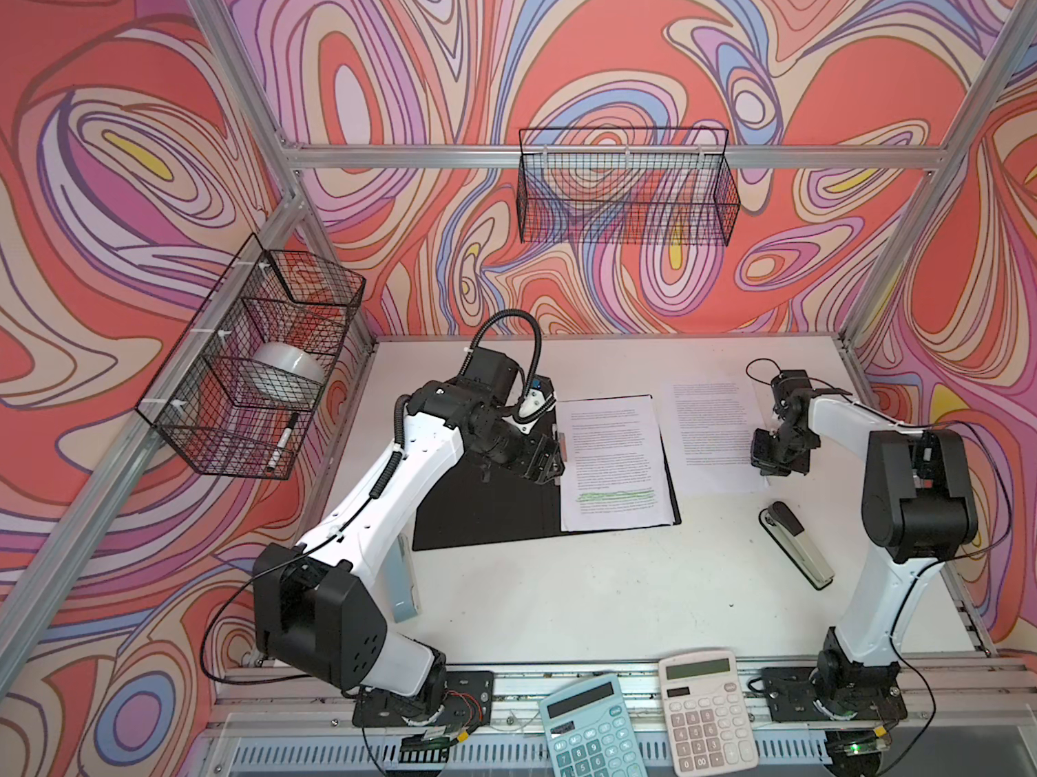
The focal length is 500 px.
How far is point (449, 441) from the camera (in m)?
0.533
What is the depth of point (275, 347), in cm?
75.4
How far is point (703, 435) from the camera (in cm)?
105.6
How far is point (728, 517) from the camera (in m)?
0.938
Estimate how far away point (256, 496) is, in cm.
85.8
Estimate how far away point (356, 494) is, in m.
0.473
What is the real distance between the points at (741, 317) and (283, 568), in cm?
108.7
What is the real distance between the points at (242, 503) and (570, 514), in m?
0.545
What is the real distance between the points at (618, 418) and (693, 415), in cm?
16.2
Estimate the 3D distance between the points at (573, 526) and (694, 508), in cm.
23.0
